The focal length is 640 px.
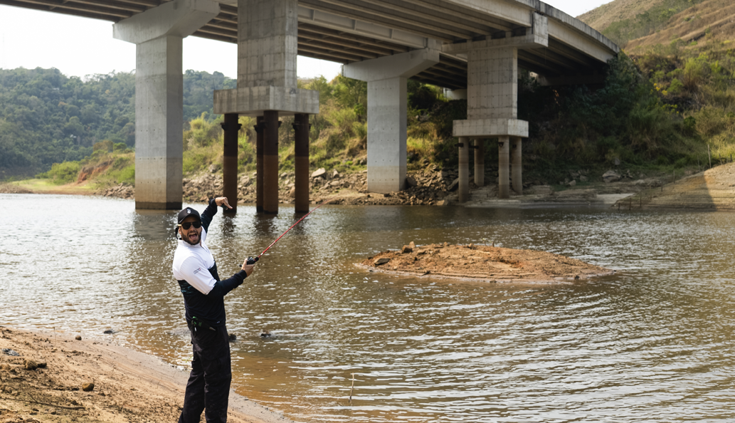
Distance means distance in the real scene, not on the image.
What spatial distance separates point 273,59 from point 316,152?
28.7 metres

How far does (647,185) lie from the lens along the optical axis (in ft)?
136

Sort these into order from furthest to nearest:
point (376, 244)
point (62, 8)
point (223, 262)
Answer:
point (62, 8)
point (376, 244)
point (223, 262)

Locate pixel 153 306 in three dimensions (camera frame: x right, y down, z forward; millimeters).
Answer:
(-3524, 1563, 10531)

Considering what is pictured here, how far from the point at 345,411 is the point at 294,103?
2725 centimetres

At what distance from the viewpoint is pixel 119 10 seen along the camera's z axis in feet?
119

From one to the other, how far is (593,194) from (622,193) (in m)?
1.77

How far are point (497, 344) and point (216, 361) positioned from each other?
4.18 meters

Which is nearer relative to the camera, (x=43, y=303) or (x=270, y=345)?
(x=270, y=345)

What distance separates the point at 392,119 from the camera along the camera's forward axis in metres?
49.6

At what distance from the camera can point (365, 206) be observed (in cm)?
4553

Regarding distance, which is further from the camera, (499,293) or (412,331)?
(499,293)

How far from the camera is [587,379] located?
664 cm

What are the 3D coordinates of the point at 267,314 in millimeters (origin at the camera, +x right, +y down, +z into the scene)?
(-1572, 1611, 10031)

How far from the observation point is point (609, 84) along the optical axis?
57.2 m

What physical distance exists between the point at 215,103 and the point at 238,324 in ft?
87.3

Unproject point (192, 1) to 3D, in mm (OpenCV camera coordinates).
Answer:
(-9119, -10953, 33344)

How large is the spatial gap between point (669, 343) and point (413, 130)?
5082 centimetres

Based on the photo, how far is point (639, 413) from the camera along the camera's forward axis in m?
5.70

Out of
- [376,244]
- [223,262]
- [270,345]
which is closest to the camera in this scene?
[270,345]

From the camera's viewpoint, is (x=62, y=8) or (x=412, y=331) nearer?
(x=412, y=331)

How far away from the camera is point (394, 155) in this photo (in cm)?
4897

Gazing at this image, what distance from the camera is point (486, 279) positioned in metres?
13.0
